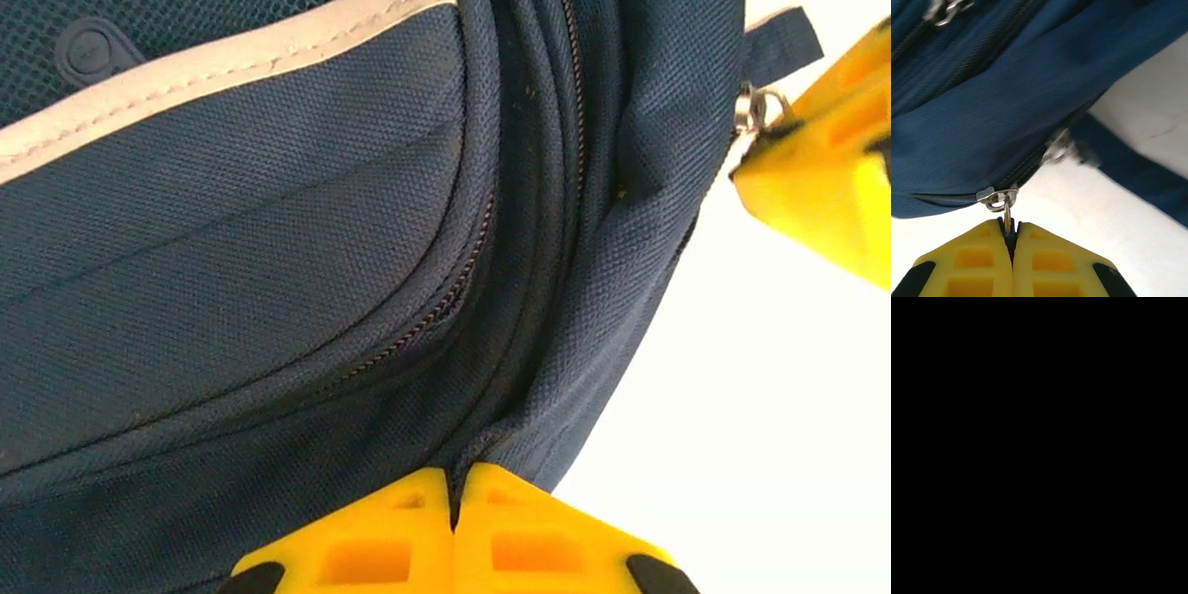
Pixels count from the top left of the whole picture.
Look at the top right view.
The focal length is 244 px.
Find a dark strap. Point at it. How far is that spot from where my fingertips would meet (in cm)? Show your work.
Where the fingertips would meet: pixel (1013, 235), depth: about 9.4 cm
Dark strap: pixel (1148, 179), depth: about 14.3 cm
Ahead = object depth - fingertip depth = 14.3 - 9.4 = 4.9 cm
Right of the fingertips: about 8.0 cm
Down from the fingertips: about -1.5 cm
Straight-line distance = sqrt(ahead^2 + right^2 + down^2) = sqrt(4.9^2 + 8.0^2 + (-1.5)^2) = 9.5 cm
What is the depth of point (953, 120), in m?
0.079
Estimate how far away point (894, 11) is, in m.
0.077
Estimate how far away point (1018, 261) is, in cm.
6.3
